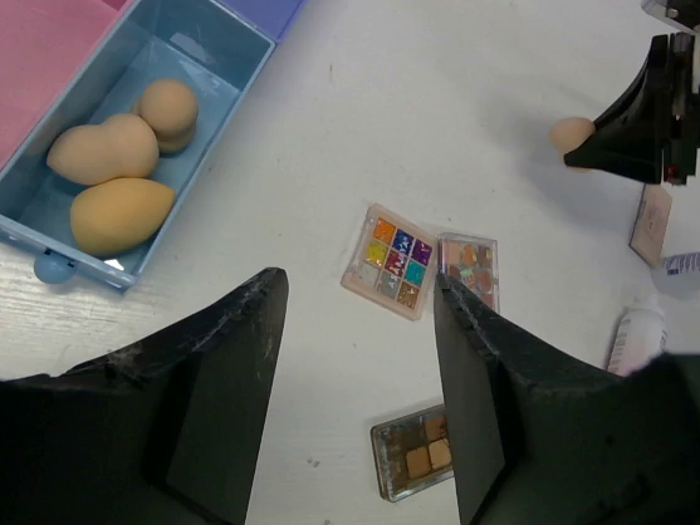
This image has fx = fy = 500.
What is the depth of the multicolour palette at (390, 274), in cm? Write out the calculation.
Real span ≈ 7.1 cm
Edges: (379, 303), (409, 224)
Span in the image = √((409 - 379)² + (303 - 224)²) = 85 px
Distance = focal length · real span / span in the image = 500 · 7.1 / 85 = 41.8 cm
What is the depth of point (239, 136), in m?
0.35
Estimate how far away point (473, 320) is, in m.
0.10
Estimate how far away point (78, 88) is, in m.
0.25
